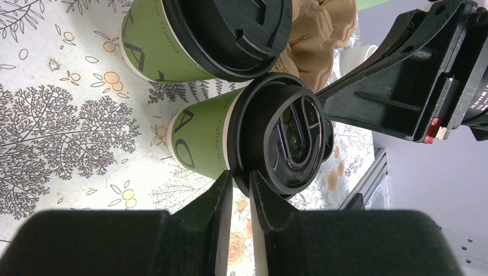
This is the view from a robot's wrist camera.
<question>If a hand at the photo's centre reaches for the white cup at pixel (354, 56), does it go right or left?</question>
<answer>right</answer>
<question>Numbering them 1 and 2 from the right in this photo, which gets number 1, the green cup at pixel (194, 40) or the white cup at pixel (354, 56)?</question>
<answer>the white cup</answer>
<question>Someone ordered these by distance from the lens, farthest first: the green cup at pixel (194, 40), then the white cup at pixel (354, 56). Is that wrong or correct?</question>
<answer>wrong</answer>
